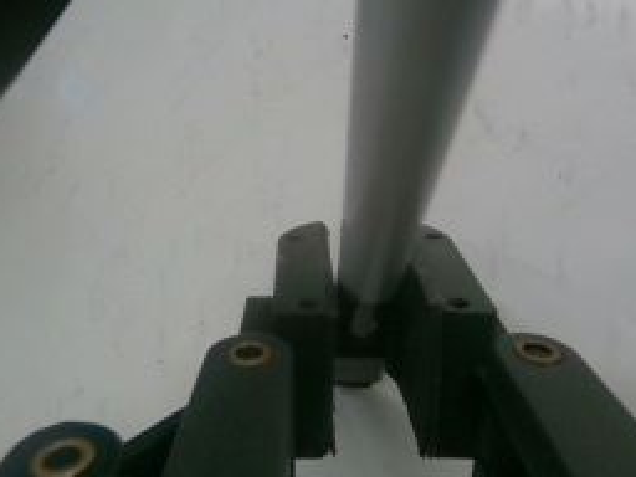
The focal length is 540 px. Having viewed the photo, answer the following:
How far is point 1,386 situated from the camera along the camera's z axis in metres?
0.173

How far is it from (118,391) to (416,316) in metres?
0.102

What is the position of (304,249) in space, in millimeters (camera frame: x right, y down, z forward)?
(-2, 2, 95)

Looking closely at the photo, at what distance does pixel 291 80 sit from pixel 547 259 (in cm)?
9.7

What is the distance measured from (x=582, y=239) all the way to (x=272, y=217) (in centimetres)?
7.8

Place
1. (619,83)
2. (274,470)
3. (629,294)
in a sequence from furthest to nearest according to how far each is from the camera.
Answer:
1. (619,83)
2. (629,294)
3. (274,470)

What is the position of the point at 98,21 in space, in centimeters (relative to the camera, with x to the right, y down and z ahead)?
(-10.2, -10.1, 24.9)

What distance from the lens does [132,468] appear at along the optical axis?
62 mm

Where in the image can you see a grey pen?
(416, 100)

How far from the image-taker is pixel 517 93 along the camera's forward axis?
13.8 centimetres

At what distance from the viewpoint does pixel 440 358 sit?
2.91 inches

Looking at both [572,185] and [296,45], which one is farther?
[296,45]

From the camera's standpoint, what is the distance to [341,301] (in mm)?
89

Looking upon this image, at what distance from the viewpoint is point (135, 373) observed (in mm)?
149

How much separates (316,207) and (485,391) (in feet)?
0.265

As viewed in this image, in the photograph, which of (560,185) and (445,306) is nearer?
(445,306)

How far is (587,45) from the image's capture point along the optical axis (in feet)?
0.441

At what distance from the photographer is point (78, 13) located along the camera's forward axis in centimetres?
26.2
